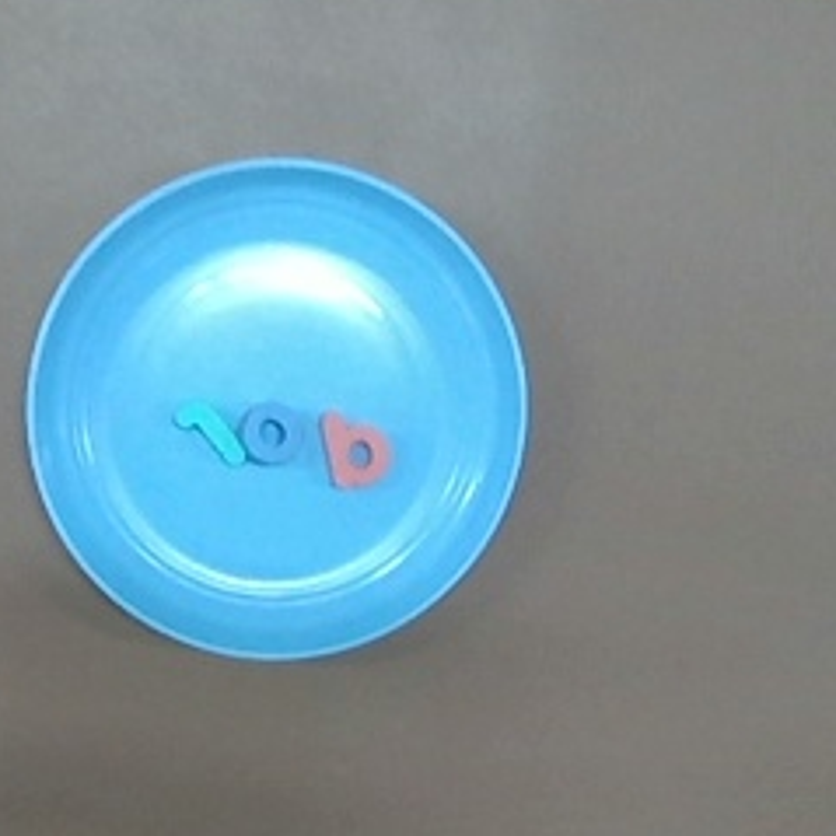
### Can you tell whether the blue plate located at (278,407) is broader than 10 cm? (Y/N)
Y

